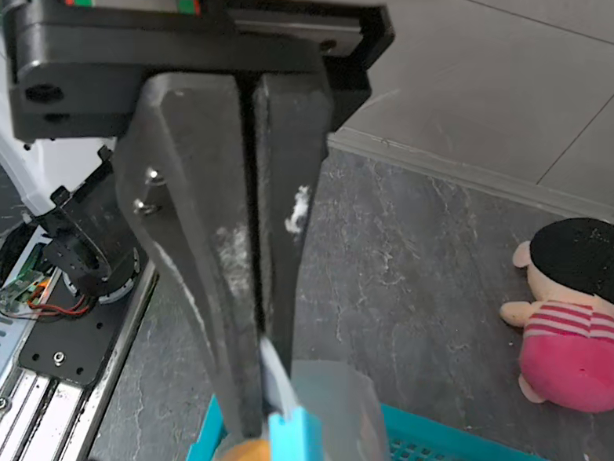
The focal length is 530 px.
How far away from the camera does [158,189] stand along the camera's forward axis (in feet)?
0.468

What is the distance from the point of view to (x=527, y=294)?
1.950ft

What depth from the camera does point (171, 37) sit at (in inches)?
4.74

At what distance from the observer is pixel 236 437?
0.130 m

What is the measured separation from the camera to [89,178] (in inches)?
15.43

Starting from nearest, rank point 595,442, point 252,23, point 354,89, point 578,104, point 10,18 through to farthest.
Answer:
1. point 10,18
2. point 252,23
3. point 354,89
4. point 595,442
5. point 578,104

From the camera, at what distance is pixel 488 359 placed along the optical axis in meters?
0.546

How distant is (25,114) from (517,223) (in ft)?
1.982

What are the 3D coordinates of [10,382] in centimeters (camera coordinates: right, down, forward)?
(-25.4, 11.9, 45.0)

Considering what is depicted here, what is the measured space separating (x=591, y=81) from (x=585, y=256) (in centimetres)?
20.0

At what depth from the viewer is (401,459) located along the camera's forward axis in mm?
411

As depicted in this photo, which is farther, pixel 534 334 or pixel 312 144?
pixel 534 334

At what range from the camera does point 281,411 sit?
4.96 inches

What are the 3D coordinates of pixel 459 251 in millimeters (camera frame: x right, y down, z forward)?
(170, 20, 605)

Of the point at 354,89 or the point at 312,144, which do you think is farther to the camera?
the point at 354,89

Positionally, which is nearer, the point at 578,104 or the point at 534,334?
the point at 534,334

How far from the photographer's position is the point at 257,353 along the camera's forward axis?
0.416 ft

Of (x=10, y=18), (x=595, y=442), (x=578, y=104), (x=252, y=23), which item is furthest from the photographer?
(x=578, y=104)

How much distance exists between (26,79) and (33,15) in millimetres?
13

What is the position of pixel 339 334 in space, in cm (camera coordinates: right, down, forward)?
(2.9, 9.3, 52.8)

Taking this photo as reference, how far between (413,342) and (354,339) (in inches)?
2.39

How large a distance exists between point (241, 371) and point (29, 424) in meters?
0.398

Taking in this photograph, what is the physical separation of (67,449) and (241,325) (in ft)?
1.277
